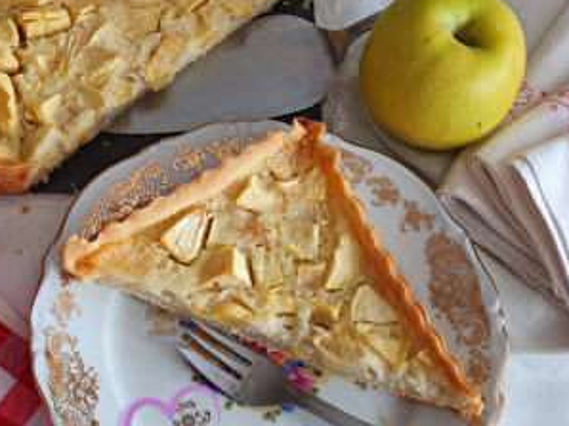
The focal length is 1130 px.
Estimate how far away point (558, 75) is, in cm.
55.4
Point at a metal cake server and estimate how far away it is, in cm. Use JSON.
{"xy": [296, 56], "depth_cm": 55.4}
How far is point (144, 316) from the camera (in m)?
0.52
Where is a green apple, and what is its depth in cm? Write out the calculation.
Position in the image: (442, 65)
Opposite edges: (384, 130), (499, 0)
Size in the image = sqrt((499 - 384)^2 + (130 - 0)^2) = 174 px
Actual size ≈ 7.8 cm
Depth = focal length * actual size / size in the image = 1130 * 7.8 / 174 = 50.7 cm
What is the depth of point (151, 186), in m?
0.52
